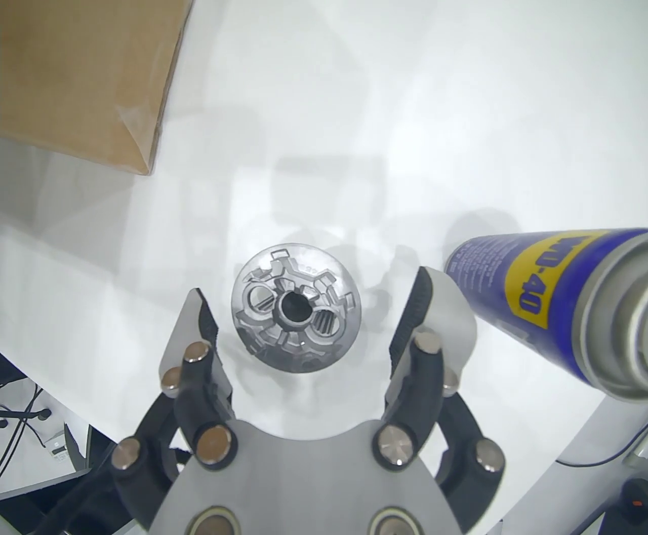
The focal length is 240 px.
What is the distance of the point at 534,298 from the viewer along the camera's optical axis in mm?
75

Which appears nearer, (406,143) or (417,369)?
(417,369)

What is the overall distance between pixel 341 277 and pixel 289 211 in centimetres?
6.9

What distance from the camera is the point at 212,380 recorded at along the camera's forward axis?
0.078 meters

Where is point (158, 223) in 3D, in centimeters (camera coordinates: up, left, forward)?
(3.5, 11.6, 17.6)

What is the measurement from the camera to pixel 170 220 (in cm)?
17.4

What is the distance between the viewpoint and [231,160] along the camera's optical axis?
0.158 meters

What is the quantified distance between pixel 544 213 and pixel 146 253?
10.41 inches

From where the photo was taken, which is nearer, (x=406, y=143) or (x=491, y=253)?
(x=491, y=253)

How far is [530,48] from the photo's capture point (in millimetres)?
116

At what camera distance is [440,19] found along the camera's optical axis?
12.2cm

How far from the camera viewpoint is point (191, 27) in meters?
0.147

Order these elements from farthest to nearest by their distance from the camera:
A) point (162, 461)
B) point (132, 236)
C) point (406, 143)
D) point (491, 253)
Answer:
1. point (132, 236)
2. point (406, 143)
3. point (491, 253)
4. point (162, 461)

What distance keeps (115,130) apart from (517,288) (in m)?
0.219

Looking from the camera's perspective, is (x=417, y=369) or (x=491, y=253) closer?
(x=417, y=369)

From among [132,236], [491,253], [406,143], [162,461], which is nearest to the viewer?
[162,461]

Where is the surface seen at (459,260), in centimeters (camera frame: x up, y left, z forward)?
(0.5, -7.8, 13.1)

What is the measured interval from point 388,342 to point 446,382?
8.8 centimetres

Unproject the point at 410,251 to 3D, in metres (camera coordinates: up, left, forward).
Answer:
(0.011, -0.057, 0.147)

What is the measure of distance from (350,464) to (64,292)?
0.898 ft

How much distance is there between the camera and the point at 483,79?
12.4 cm

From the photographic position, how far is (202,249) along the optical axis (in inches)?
6.80

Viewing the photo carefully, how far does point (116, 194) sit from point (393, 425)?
0.230m
